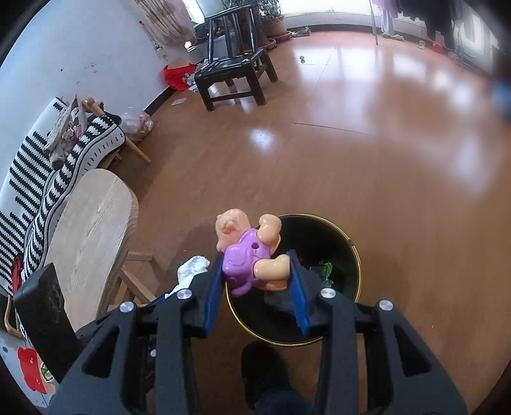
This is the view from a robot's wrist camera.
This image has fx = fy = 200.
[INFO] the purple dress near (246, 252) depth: 114 mm
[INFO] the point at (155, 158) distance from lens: 1156 mm
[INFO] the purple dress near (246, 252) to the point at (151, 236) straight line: 875 mm
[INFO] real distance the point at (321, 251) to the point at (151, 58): 2278 mm
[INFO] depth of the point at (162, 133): 1312 mm
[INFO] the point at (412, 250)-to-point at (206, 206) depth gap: 332 mm
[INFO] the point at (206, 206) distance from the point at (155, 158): 674 mm
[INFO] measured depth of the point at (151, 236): 833 mm
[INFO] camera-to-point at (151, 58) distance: 1357 mm
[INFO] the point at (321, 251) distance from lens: 472 mm
